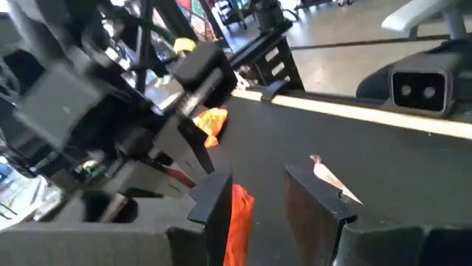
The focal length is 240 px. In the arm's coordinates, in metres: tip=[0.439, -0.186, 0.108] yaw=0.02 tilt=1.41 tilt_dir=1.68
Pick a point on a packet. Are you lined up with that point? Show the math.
Packet: pixel (240, 217)
Where the gripper would land if it went straight down: below the image
Gap right in the image ~ -0.027 m
Gap up in the image ~ 0.012 m
Image right, in the arm's axes = (cos(yaw), sin(yaw)) = (cos(0.02), sin(0.02)) = (1.000, 0.020)
Image up, in the arm's axes = (-sin(yaw), cos(yaw)) = (-0.020, 1.000)
Move = gap right * image right + gap up * image up = -0.027 * (1.000, 0.020) + 0.012 * (-0.020, 1.000) = (-0.027, 0.011) m
New position = tip + move = (0.439, -0.186) + (-0.027, 0.011) = (0.412, -0.175) m
Length of the move = sqrt((-0.027)**2 + 0.011**2) = 0.029 m
Lined up (within 0.02 m)? 0.029 >= 0.02, so no
